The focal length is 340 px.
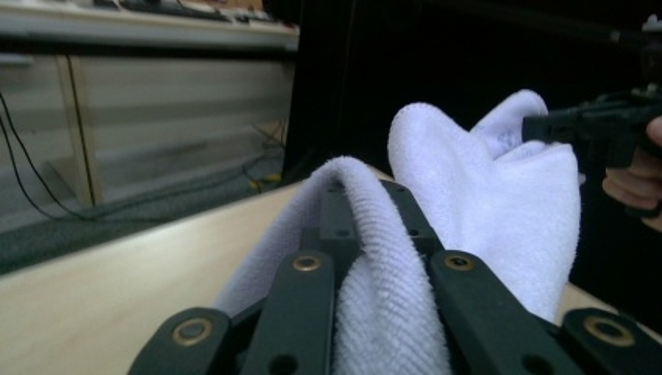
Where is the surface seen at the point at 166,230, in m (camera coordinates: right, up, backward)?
(-0.222, -0.057, -0.454)

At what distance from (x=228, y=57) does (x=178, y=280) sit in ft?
2.989

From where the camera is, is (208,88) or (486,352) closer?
(486,352)

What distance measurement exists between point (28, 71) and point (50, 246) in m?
0.585

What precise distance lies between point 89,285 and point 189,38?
1.219 m

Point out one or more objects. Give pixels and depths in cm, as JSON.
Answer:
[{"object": "cloth", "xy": [391, 311], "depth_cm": 6.1}]

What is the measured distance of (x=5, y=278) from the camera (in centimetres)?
34.6

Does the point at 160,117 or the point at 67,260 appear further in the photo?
the point at 160,117

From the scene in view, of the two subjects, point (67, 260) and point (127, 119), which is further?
point (127, 119)

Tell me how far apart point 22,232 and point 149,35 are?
32.95 inches

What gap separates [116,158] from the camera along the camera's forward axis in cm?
169.8

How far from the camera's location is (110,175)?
62.21 inches

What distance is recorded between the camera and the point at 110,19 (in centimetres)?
109.5

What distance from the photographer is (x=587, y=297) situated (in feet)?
1.710

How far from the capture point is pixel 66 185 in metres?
1.452

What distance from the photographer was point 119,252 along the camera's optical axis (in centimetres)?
40.6

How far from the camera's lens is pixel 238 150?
207.2 cm

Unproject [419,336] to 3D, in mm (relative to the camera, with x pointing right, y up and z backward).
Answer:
(15, -25, -58)
